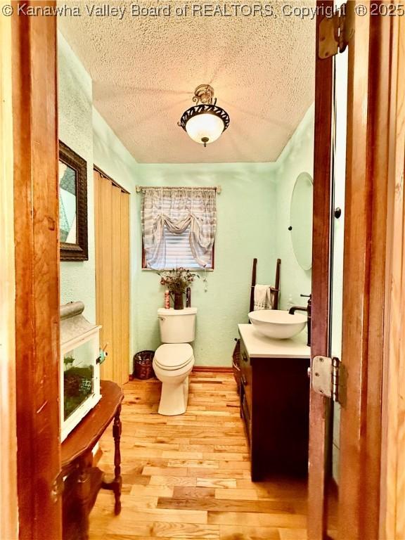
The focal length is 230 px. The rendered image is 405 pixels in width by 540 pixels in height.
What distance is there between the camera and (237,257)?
2.71m

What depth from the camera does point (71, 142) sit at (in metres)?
1.21

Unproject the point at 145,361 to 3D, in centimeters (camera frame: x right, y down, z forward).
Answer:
(-64, 102, 254)

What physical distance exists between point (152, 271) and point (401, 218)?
251 centimetres

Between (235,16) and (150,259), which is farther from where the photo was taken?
(150,259)

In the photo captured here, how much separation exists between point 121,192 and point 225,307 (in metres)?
1.71

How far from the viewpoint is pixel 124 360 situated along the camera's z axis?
2.29 m

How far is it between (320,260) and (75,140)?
54.8 inches

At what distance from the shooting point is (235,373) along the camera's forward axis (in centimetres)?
240

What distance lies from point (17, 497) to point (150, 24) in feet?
5.54

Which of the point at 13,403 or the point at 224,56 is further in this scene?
the point at 224,56

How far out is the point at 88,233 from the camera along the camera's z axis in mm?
1402

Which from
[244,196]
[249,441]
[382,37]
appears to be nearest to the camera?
[382,37]

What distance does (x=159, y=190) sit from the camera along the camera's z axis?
2629 mm

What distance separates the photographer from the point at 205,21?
104 cm

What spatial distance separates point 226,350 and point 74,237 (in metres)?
2.11

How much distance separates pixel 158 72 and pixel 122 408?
8.35 feet

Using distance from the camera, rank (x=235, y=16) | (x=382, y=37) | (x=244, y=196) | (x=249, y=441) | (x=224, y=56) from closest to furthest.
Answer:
(x=382, y=37) < (x=235, y=16) < (x=224, y=56) < (x=249, y=441) < (x=244, y=196)

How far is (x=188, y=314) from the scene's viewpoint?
251cm

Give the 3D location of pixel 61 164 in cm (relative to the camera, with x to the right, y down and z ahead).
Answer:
(-70, -53, 112)

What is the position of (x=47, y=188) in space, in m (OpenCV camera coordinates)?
(-0.32, -0.17, 0.46)

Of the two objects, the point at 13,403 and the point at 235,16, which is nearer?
the point at 13,403

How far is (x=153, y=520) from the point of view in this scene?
116 centimetres
